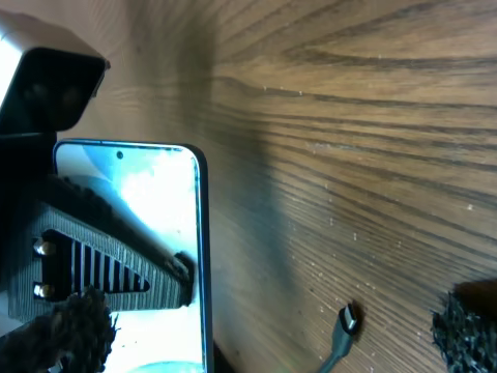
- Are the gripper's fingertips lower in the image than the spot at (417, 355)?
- No.
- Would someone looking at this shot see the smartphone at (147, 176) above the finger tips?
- Yes.
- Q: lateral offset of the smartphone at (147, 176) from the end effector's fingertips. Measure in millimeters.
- Around 55 millimeters left.
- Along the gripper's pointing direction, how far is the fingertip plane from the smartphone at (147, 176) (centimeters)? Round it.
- Around 5 centimeters to go.
